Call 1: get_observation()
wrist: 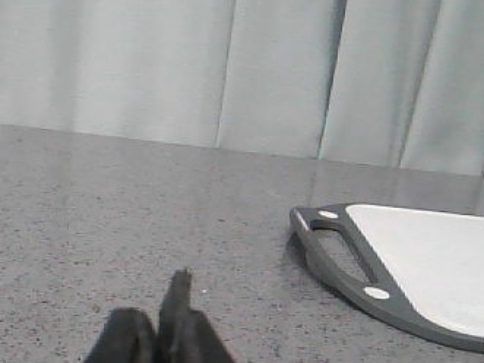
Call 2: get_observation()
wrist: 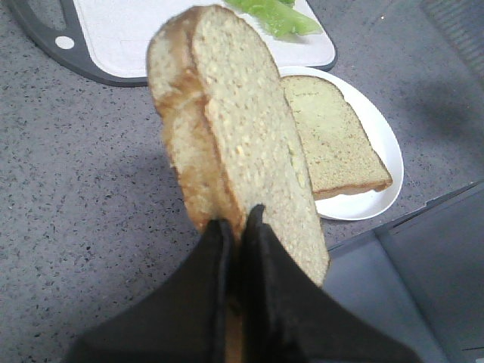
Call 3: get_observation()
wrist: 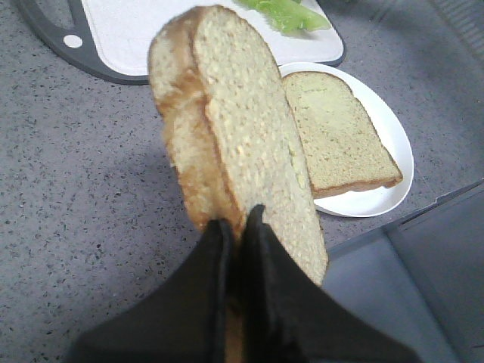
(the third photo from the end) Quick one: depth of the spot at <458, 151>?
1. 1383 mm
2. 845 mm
2

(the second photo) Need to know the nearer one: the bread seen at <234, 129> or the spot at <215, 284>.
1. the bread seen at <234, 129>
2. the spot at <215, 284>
2

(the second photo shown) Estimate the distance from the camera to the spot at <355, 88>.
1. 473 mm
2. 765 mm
1

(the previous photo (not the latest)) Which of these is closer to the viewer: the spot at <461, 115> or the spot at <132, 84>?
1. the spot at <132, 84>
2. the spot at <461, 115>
1

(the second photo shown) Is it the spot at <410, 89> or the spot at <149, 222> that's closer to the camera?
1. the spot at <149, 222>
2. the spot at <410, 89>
1

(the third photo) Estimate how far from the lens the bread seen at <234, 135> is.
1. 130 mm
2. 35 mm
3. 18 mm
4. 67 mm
1

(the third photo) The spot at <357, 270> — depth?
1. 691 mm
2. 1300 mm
2

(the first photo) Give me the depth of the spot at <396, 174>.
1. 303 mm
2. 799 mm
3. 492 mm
2

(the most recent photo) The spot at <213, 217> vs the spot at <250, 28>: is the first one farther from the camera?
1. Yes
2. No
2

